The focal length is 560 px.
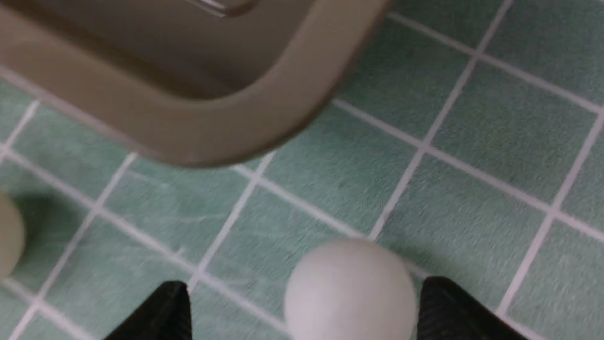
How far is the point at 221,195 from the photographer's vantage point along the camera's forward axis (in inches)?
8.30

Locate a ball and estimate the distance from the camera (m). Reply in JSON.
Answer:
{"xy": [351, 305], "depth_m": 0.171}

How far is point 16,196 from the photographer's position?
21.9 centimetres

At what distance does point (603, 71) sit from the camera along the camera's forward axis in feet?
0.684

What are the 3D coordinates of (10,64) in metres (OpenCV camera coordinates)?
(-0.072, -0.026, 0.136)

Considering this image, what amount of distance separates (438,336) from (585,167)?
0.416 feet

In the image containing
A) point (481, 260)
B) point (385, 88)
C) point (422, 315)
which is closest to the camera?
point (422, 315)

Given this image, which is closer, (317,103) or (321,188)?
(317,103)

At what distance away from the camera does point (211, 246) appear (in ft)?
0.676

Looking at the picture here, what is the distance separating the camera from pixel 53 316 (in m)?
0.205

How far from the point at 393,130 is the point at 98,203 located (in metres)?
0.117

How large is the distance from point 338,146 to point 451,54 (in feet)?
0.184

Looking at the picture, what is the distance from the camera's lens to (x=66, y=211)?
21.5cm

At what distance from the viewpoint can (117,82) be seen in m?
0.131

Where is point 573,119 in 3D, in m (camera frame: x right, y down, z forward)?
(0.097, -0.018, 0.205)

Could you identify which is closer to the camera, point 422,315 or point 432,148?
point 422,315

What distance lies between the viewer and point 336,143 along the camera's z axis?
212 mm

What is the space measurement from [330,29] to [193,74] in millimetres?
110
